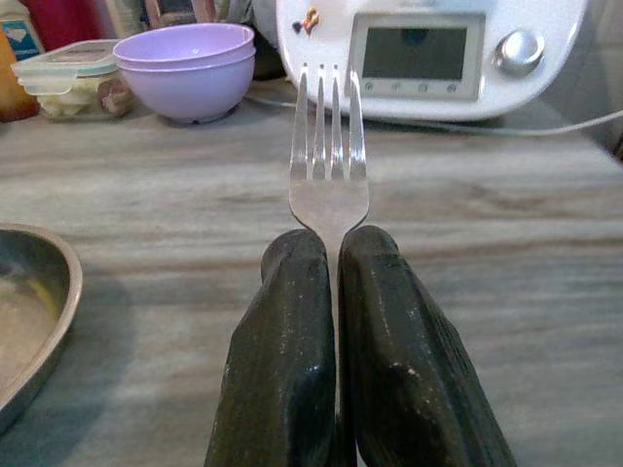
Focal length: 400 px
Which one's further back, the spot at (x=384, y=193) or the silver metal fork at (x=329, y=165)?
the spot at (x=384, y=193)
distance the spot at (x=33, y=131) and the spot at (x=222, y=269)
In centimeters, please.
35.0 cm
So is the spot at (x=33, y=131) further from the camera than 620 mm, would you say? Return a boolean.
false
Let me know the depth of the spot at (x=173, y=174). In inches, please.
13.2 in
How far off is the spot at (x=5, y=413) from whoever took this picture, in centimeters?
13.4 cm
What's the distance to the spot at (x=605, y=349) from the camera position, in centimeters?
17.8 cm
